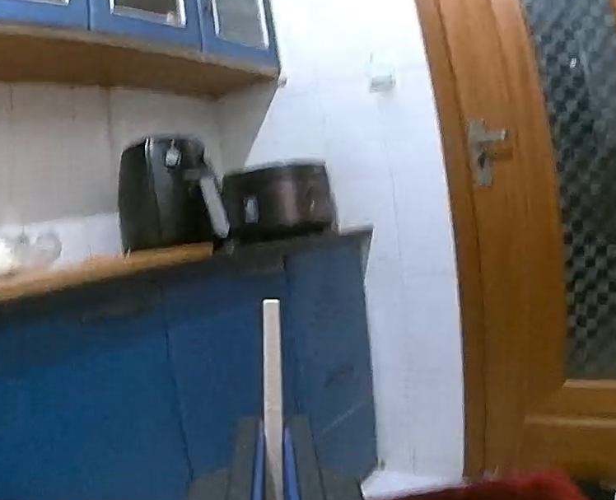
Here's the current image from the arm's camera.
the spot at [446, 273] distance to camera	5 ft
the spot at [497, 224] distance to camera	4 ft
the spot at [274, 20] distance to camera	5 ft
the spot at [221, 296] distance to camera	3 ft
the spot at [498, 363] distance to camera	4 ft
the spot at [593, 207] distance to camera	4 ft
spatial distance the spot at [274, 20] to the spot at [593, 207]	4 ft
